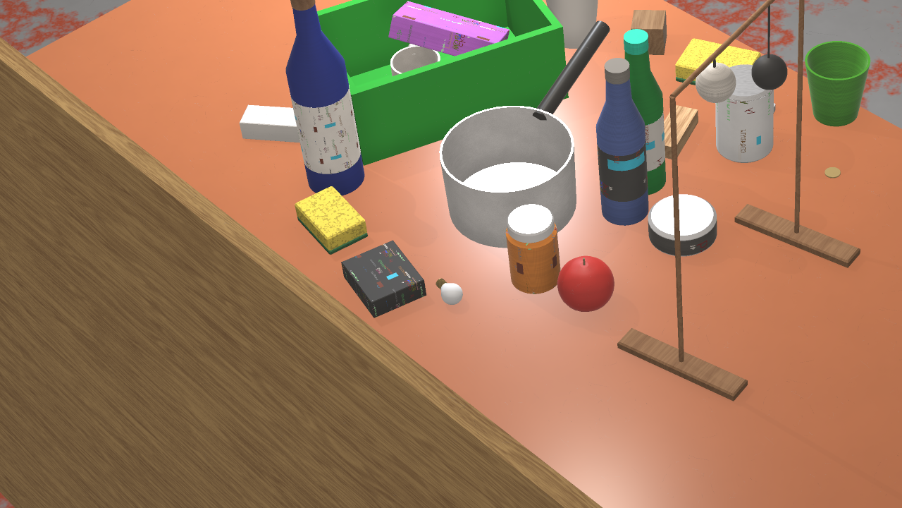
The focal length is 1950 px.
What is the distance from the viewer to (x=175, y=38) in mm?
2862

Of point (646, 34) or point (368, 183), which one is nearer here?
point (646, 34)

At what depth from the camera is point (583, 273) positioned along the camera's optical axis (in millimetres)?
2315

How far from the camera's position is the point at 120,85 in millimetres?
2790

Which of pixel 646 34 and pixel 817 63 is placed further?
pixel 817 63

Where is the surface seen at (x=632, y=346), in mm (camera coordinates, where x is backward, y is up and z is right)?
(-2288, -108, 213)

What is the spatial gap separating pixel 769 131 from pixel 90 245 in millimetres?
927

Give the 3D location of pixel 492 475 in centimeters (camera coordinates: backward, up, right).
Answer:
(-152.7, -17.4, 3.3)

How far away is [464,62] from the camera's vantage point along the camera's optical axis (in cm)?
255.7

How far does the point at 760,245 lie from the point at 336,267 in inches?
20.92

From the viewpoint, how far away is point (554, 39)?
2.591 metres

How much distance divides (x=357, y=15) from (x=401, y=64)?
9.9cm

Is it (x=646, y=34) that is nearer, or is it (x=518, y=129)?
(x=646, y=34)

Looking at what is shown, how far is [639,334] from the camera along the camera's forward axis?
2300 millimetres

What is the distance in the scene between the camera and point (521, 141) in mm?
2543

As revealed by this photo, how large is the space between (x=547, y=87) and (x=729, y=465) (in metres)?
0.689

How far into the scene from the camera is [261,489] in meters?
2.014
